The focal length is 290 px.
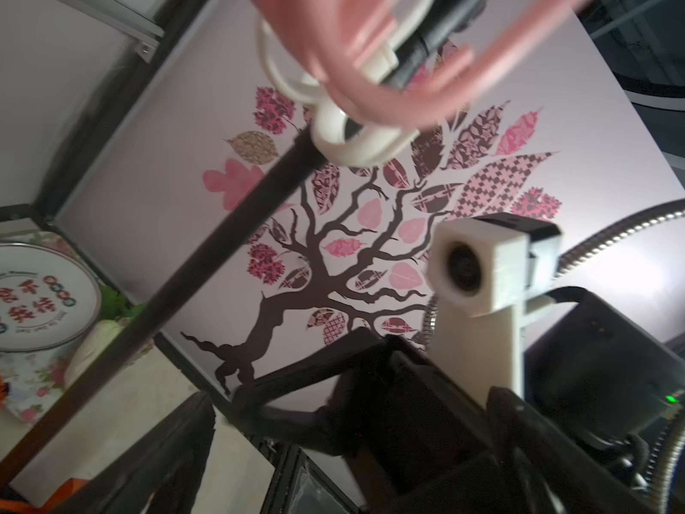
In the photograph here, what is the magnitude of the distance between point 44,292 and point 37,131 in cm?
27.4

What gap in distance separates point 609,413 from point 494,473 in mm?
92

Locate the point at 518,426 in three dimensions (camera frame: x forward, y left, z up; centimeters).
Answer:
(8.0, -4.8, -4.4)

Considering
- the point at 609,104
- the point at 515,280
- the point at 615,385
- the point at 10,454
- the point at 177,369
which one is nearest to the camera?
the point at 515,280

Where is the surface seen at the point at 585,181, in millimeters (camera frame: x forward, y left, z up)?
(505, -435, 127)

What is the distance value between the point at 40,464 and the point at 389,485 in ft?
1.732

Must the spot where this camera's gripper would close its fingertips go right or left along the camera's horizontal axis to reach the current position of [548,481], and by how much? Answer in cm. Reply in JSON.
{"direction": "right", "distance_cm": 4.8}

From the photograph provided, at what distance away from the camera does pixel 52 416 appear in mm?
281

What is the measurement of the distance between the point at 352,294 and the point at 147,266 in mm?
475

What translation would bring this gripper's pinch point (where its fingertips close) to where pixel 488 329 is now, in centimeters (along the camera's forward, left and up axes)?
(2.8, -6.2, 1.8)

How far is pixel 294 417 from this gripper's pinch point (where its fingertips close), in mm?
61

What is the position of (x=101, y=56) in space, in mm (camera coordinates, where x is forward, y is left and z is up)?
(495, 422, 329)

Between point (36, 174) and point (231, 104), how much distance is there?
434mm

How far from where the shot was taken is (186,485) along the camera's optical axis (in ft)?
0.278

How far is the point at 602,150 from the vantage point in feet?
1.602

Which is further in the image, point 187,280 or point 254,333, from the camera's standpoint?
point 254,333

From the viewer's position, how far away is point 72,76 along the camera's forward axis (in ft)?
1.602

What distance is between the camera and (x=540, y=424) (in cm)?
7.5

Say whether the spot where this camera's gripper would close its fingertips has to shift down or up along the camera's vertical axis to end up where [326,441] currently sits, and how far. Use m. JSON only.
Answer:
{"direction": "down", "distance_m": 0.045}

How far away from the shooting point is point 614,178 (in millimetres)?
497

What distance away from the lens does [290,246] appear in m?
0.605

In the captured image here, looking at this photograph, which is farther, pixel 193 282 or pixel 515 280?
pixel 193 282

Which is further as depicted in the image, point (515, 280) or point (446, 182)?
point (446, 182)

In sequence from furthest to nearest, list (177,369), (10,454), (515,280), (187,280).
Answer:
1. (177,369)
2. (10,454)
3. (187,280)
4. (515,280)

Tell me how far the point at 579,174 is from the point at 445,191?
231 mm

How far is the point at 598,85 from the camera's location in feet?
1.523

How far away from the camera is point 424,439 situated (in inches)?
5.43
